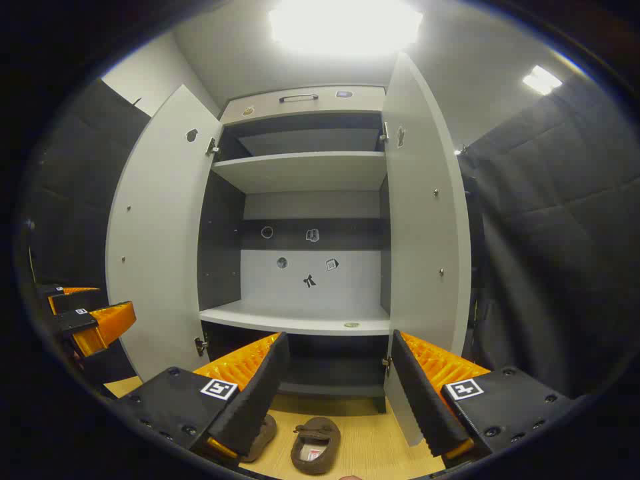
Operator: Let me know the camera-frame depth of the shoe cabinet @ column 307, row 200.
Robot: 745 millimetres or so.
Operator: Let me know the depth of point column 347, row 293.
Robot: 675 millimetres or so.
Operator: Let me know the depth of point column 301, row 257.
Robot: 714 millimetres or so.
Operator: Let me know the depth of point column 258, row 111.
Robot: 506 millimetres or so.
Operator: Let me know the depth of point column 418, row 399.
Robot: 68 millimetres or so.
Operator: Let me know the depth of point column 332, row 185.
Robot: 686 millimetres or so.
